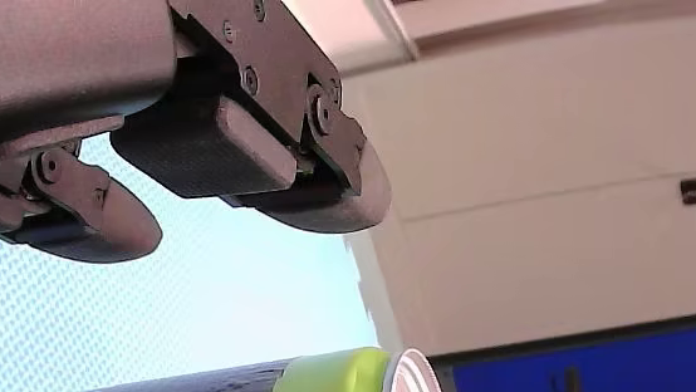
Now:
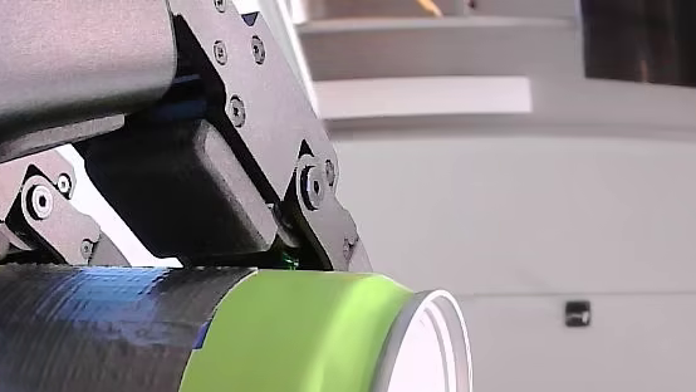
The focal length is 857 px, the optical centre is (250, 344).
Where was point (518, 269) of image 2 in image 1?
[629, 156]
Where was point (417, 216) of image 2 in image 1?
[527, 118]
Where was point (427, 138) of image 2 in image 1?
[521, 43]
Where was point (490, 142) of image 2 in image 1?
[580, 39]
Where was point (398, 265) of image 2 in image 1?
[519, 167]
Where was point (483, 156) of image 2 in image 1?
[576, 53]
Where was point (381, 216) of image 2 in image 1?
[494, 123]
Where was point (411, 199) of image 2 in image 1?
[518, 102]
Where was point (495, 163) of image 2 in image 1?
[589, 58]
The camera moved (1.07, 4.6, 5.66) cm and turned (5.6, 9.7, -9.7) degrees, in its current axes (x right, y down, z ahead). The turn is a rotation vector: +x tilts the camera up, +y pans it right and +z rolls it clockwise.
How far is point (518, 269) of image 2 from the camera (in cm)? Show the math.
Match in image 1: (629, 156)
Lens distortion: too large to triangulate
Estimated depth ~ 224.3 cm
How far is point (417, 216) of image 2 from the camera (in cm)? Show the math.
Match in image 1: (527, 118)
Lens distortion: too large to triangulate
Estimated depth ~ 228.8 cm
